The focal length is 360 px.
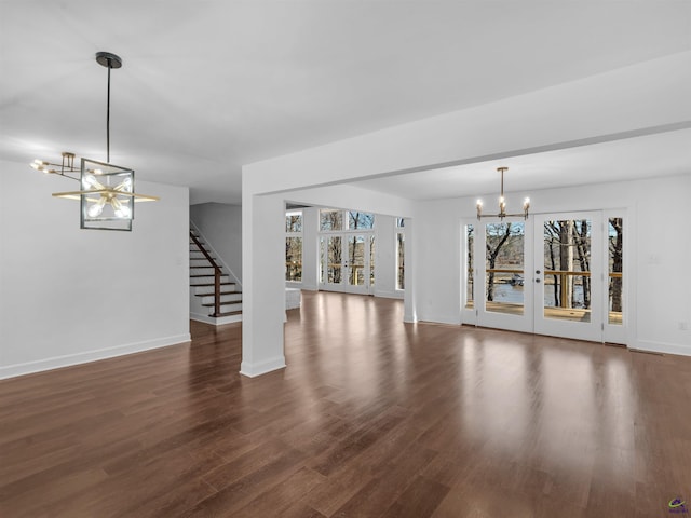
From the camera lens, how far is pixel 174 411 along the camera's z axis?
3.34 m

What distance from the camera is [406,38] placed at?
1.75 metres

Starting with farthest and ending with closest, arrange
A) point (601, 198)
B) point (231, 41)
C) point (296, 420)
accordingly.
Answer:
point (601, 198)
point (296, 420)
point (231, 41)

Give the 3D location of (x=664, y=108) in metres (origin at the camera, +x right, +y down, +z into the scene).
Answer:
(1.66, -0.78, 1.88)

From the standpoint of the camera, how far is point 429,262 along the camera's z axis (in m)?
7.52

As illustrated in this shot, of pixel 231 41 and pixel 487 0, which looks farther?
pixel 231 41

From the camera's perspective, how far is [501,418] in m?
3.21

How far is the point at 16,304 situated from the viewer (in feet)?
14.0

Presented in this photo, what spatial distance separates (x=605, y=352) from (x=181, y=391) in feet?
18.5

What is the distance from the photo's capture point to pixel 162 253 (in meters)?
5.68

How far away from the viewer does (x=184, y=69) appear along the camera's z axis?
2.05 meters

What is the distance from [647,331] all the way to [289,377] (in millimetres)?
5177

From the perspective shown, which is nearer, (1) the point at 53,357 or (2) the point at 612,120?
(2) the point at 612,120

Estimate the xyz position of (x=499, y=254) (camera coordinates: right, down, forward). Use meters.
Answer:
(2.85, -0.09, 6.70)

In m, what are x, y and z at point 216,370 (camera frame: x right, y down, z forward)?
(-1.60, 1.39, 4.50)

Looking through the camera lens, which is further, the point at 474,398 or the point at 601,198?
the point at 601,198

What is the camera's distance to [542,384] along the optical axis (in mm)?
3996

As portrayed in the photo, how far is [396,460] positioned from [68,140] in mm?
3955

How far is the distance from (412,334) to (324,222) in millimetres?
7624

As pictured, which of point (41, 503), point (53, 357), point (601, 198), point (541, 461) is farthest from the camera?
point (601, 198)

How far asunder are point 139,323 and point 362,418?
12.9 ft

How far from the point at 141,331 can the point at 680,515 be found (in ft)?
19.7

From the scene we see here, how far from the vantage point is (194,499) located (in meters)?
2.15
